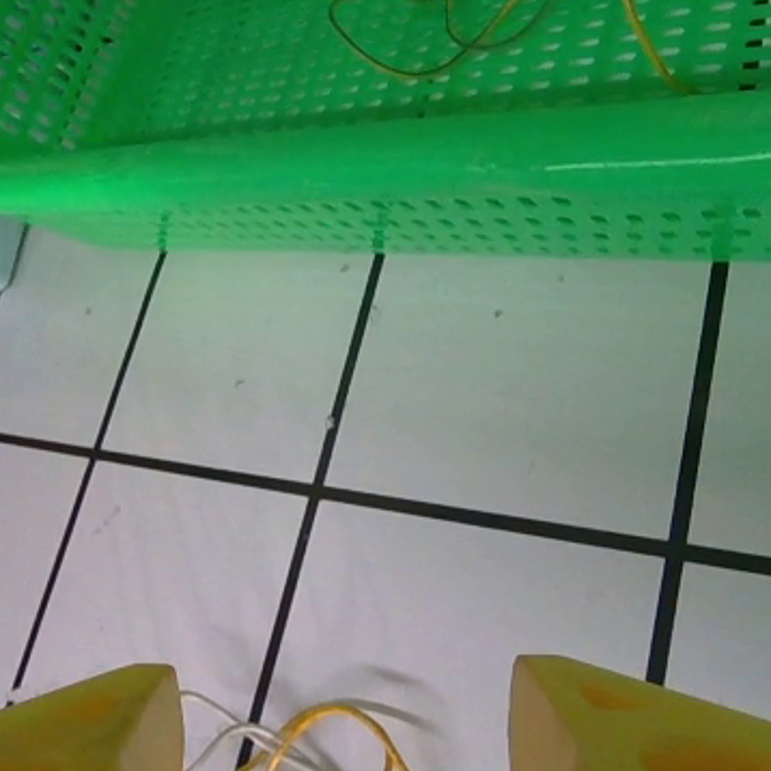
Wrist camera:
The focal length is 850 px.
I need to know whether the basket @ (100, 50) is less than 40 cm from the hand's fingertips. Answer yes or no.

Yes

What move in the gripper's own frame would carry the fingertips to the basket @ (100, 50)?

Left by 9.7 cm, then up by 4.2 cm, then forward by 31.6 cm

